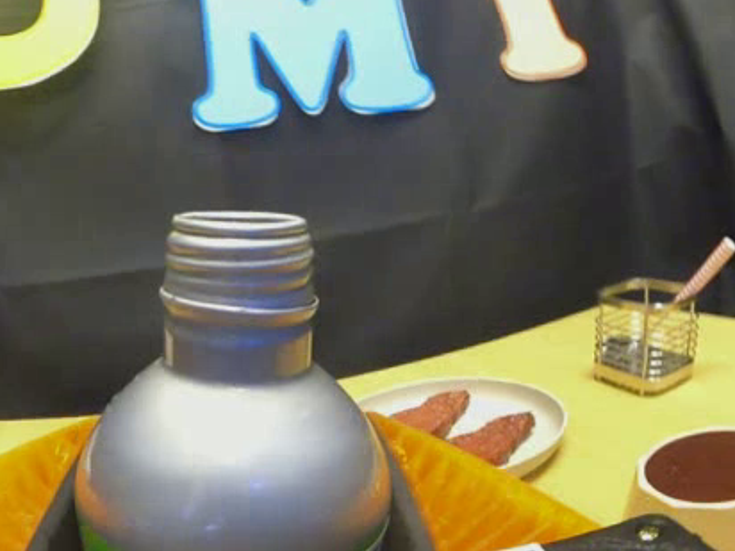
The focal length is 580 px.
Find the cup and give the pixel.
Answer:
(725, 491)

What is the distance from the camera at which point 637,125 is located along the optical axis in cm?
89.8

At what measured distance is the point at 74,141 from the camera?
56.3 centimetres

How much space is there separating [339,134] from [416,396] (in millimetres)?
360

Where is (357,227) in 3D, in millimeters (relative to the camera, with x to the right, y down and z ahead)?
(-11, -65, 700)

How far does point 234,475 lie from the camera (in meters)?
0.09

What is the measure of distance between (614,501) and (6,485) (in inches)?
14.07

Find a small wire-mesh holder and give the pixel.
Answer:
[646, 339]

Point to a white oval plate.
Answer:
(475, 419)

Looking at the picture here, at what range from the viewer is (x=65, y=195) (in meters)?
0.57

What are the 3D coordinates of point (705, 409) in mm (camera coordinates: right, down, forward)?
(290, 138, 423)

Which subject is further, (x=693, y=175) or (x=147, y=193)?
(x=693, y=175)

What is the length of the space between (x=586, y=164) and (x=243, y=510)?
2.843 ft

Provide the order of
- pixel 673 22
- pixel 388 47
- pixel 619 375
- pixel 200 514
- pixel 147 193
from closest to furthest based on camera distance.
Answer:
1. pixel 200 514
2. pixel 619 375
3. pixel 147 193
4. pixel 388 47
5. pixel 673 22

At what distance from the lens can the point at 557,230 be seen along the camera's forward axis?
82.8 centimetres

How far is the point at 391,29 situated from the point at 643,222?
0.55 meters

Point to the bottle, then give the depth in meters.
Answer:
[232, 491], 0.093 meters

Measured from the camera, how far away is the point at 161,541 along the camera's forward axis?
0.09m

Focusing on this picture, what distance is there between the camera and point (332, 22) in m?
0.66

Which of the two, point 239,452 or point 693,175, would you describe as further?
point 693,175

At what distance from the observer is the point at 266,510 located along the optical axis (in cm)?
9.3
